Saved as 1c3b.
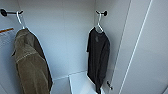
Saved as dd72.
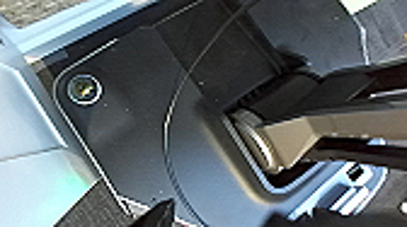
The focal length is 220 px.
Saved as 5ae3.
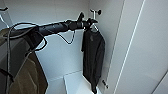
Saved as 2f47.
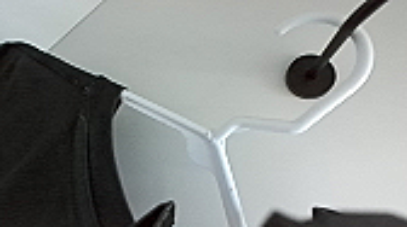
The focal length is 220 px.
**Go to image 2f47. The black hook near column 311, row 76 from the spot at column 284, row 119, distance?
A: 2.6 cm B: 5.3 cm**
B

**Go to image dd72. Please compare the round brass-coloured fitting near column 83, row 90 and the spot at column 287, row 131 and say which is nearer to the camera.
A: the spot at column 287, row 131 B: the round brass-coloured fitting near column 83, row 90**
A

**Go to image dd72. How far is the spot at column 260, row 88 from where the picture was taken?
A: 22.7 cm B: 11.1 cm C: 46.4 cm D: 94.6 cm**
C

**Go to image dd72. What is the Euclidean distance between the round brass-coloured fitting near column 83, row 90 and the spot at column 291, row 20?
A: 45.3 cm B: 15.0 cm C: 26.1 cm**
A

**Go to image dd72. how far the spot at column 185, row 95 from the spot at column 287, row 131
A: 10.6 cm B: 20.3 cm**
B

